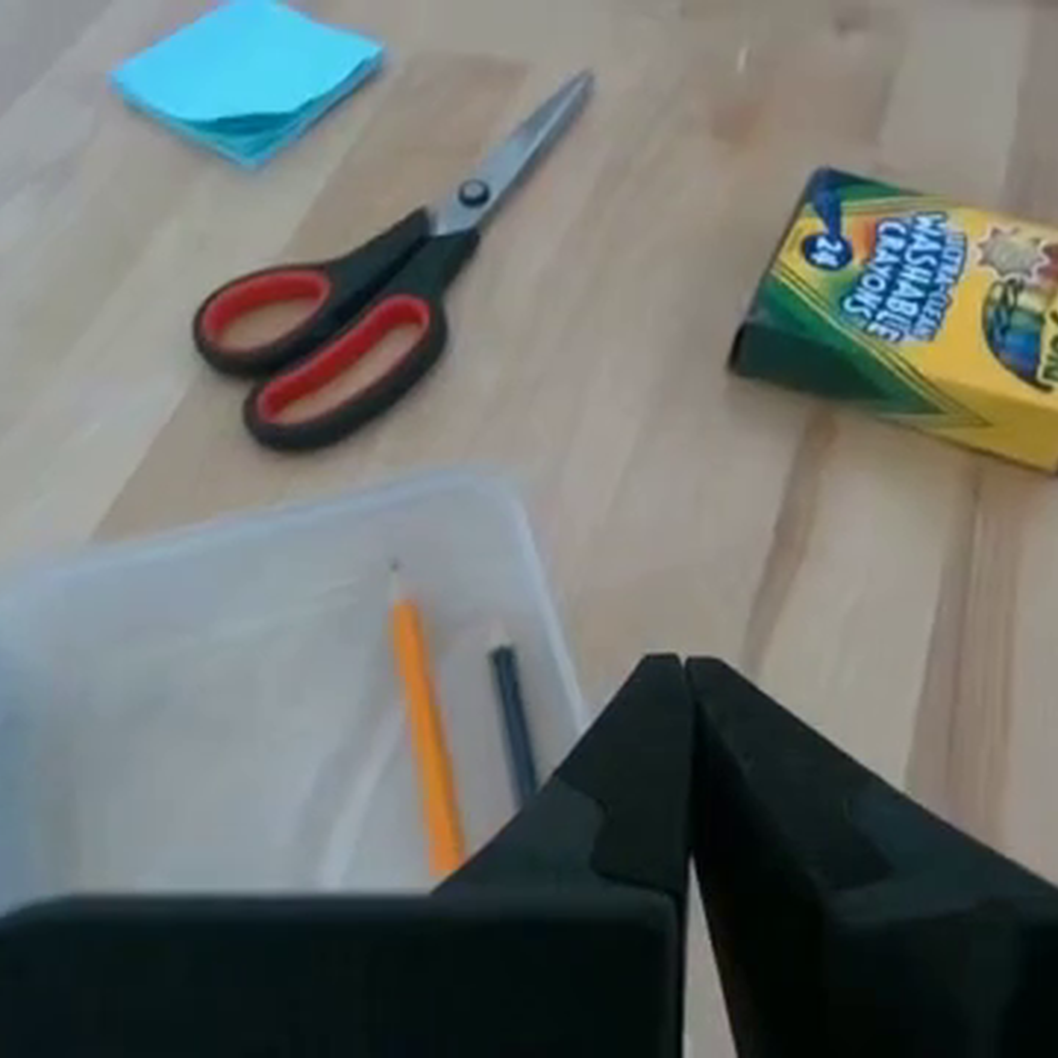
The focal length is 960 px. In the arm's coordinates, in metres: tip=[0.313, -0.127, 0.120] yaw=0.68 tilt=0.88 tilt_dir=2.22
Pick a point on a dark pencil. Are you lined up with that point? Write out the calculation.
Dark pencil: at (518, 745)
Spot straight below the gripper: (629, 901)
Error right in the image ≈ -0.027 m
Error up in the image ≈ 0.036 m
Image right, in the arm's axes = (cos(yaw), sin(yaw)) = (cos(0.68), sin(0.68)) = (0.778, 0.629)
Image up, in the arm's axes = (-sin(yaw), cos(yaw)) = (-0.629, 0.778)
Move = error right × image right + error up × image up = -0.027 × (0.778, 0.629) + 0.036 × (-0.629, 0.778) = (-0.044, 0.011) m
New position = tip + move = (0.313, -0.127) + (-0.044, 0.011) = (0.269, -0.116) m
Length of the move = √((-0.044)² + 0.011²) = 0.045 m
Lined up (within 0.02 m)? 0.045 ≥ 0.02, so no
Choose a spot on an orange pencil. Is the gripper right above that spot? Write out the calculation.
Orange pencil: at (407, 633)
Spot straight below the gripper: (629, 901)
Error right in the image ≈ -0.057 m
Error up in the image ≈ 0.065 m
Image right, in the arm's axes = (cos(yaw), sin(yaw)) = (cos(0.68), sin(0.68)) = (0.778, 0.629)
Image up, in the arm's axes = (-sin(yaw), cos(yaw)) = (-0.629, 0.778)
Move = error right × image right + error up × image up = -0.057 × (0.778, 0.629) + 0.065 × (-0.629, 0.778) = (-0.085, 0.015) m
New position = tip + move = (0.313, -0.127) + (-0.085, 0.015) = (0.228, -0.112) m
Length of the move = √((-0.085)² + 0.015²) = 0.086 m
Lined up (within 0.02 m)? 0.086 ≥ 0.02, so no
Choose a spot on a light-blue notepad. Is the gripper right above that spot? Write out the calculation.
Light-blue notepad: at (251, 72)
Spot straight below the gripper: (629, 901)
Error right in the image ≈ -0.142 m
Error up in the image ≈ 0.303 m
Image right, in the arm's axes = (cos(yaw), sin(yaw)) = (cos(0.68), sin(0.68)) = (0.778, 0.629)
Image up, in the arm's axes = (-sin(yaw), cos(yaw)) = (-0.629, 0.778)
Move = error right × image right + error up × image up = -0.142 × (0.778, 0.629) + 0.303 × (-0.629, 0.778) = (-0.301, 0.146) m
New position = tip + move = (0.313, -0.127) + (-0.301, 0.146) = (0.012, 0.019) m
Length of the move = √((-0.301)² + 0.146²) = 0.335 m
Lined up (within 0.02 m)? 0.335 ≥ 0.02, so no
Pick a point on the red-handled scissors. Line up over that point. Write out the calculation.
Red-handled scissors: at (368, 295)
Spot straight below the gripper: (629, 901)
Error right in the image ≈ -0.083 m
Error up in the image ≈ 0.188 m
Image right, in the arm's axes = (cos(yaw), sin(yaw)) = (cos(0.68), sin(0.68)) = (0.778, 0.629)
Image up, in the arm's axes = (-sin(yaw), cos(yaw)) = (-0.629, 0.778)
Move = error right × image right + error up × image up = -0.083 × (0.778, 0.629) + 0.188 × (-0.629, 0.778) = (-0.183, 0.094) m
New position = tip + move = (0.313, -0.127) + (-0.183, 0.094) = (0.130, -0.033) m
Length of the move = √((-0.183)² + 0.094²) = 0.206 m
Lined up to begin with (within 0.02 m)? 0.206 ≥ 0.02, so no
